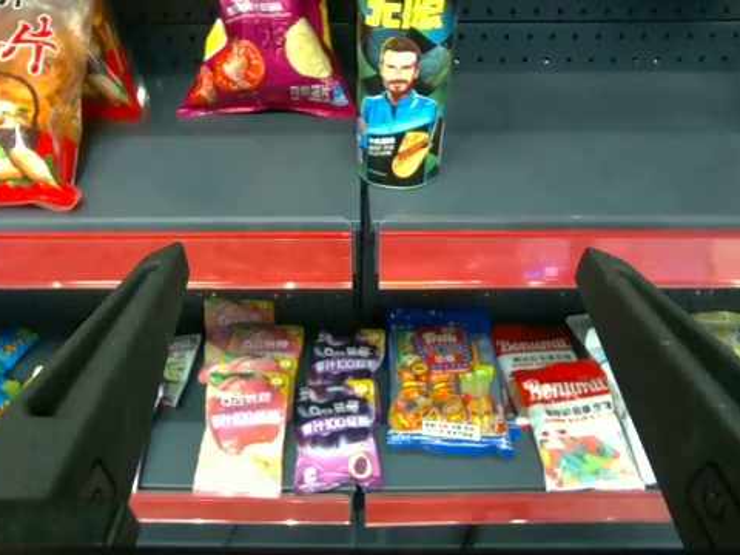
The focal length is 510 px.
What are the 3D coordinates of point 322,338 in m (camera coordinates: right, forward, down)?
(-0.070, 0.758, 0.091)

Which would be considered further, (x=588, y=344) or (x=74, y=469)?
(x=588, y=344)

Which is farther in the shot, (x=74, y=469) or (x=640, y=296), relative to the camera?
(x=640, y=296)

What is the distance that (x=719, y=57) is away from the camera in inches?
22.43

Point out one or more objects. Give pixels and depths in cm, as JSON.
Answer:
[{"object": "snack packets", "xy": [316, 409], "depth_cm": 67.9}]

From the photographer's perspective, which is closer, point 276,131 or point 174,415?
point 276,131

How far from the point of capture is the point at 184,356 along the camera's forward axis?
0.73m

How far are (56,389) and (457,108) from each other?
0.48 metres

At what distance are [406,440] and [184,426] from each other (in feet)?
0.98

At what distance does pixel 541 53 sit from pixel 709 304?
1.845ft

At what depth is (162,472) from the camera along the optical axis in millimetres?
624

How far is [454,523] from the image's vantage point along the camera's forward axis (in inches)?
24.75

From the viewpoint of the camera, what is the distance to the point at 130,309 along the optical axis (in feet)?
0.33

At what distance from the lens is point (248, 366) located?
69.9 centimetres

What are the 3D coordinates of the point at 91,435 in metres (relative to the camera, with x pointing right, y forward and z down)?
(-0.042, 0.075, 0.024)

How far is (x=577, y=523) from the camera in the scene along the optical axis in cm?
69.8

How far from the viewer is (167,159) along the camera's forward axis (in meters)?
0.41

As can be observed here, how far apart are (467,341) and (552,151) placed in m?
0.37
